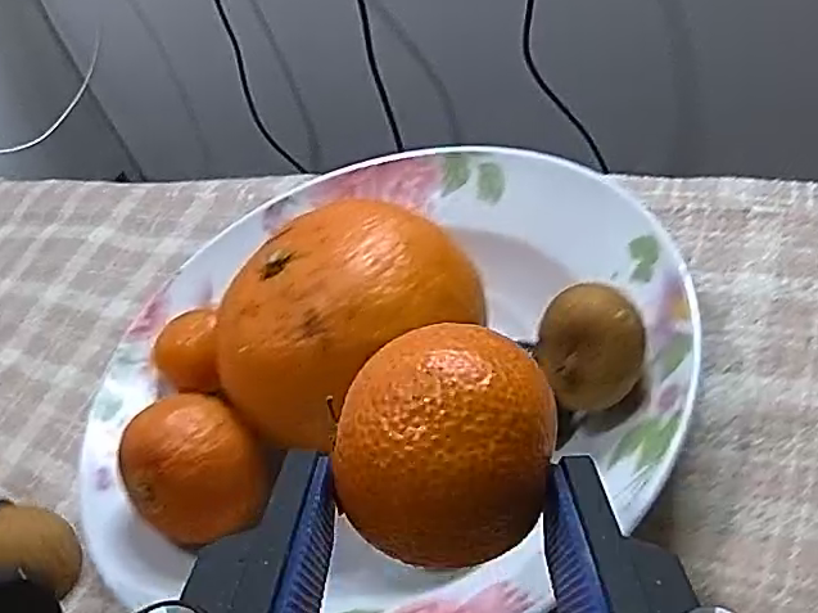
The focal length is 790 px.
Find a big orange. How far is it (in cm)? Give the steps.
Position in the image: (357, 273)
Edge pixels: (231, 400), (438, 227)
Size in the image = √((438 - 231)² + (400 - 227)²) = 270 px
Actual size ≈ 6.8 cm
Depth = focal length · actual size / size in the image = 790 · 6.8 / 270 = 19.9 cm
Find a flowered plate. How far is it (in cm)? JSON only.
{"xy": [536, 221], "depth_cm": 24.0}
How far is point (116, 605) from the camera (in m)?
0.21
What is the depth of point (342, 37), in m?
0.51
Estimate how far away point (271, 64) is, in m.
0.55
